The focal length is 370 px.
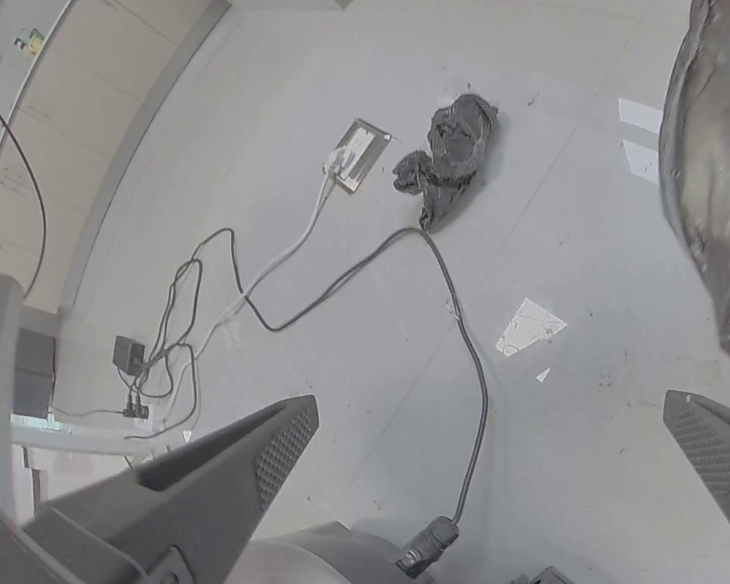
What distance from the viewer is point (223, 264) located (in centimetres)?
85.8

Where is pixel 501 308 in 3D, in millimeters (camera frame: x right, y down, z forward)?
(148, 21, 389)

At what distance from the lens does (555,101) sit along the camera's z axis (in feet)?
1.247

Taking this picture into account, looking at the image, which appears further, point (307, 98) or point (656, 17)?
point (307, 98)

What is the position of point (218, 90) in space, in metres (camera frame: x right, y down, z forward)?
(-0.607, -0.725, 1.295)

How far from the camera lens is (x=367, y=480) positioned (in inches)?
18.82

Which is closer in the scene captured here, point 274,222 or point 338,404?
point 338,404

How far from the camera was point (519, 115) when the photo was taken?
0.414 meters

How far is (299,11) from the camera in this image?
3.394 ft

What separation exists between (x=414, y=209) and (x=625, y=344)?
323 mm

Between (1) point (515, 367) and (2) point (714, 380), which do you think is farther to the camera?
(1) point (515, 367)

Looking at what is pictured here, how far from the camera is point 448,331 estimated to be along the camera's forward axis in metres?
0.432

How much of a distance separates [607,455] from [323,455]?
1.250 ft

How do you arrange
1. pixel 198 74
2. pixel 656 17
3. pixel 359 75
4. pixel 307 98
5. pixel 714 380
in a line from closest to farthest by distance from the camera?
1. pixel 714 380
2. pixel 656 17
3. pixel 359 75
4. pixel 307 98
5. pixel 198 74

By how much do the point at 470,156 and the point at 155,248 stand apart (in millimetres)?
1215

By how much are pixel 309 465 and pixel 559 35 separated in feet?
2.403

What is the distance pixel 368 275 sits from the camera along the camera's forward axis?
0.537 meters

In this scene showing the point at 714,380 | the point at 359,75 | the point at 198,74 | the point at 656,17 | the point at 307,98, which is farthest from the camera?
the point at 198,74

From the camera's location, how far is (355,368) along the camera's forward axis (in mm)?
523

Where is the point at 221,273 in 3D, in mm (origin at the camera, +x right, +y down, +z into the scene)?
(-326, -34, 853)

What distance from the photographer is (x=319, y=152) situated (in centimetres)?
69.7

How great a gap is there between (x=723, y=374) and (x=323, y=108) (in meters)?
0.805

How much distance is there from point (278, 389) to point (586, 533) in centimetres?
48.9
